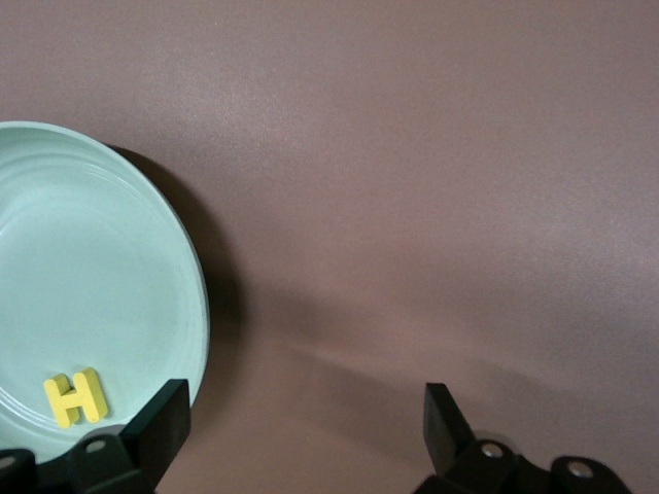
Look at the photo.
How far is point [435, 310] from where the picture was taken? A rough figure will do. 21 centimetres.
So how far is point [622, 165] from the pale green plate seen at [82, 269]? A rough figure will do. 29 centimetres.
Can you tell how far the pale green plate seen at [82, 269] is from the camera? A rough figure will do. 23 centimetres.
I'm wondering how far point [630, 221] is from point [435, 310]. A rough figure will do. 10 centimetres.
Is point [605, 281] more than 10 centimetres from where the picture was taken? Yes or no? Yes.
